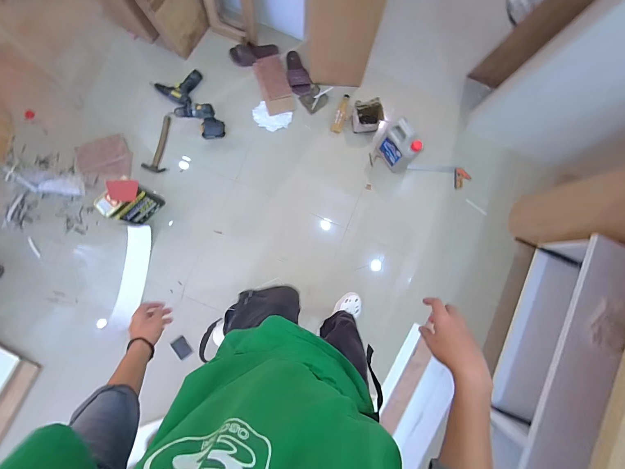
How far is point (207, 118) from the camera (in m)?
1.247
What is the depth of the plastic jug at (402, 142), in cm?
132.8
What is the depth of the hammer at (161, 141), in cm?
138.6
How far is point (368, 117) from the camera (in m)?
1.354
